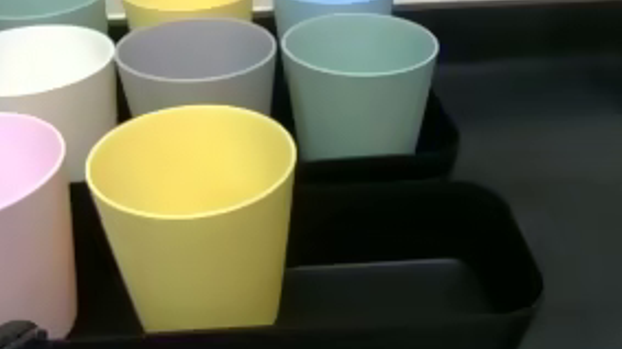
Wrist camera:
Input: How far does the camera sit from the point at (x=315, y=84)?
Options: 80 mm | 677 mm | 163 mm | 333 mm
Output: 333 mm
Input: how far between the point at (x=247, y=139) and the point at (x=480, y=69)
Options: 292 mm | 615 mm | 1297 mm
Output: 292 mm
Input: Estimate how far from the lens the point at (x=594, y=207) is.
Options: 186 mm | 377 mm
Output: 377 mm
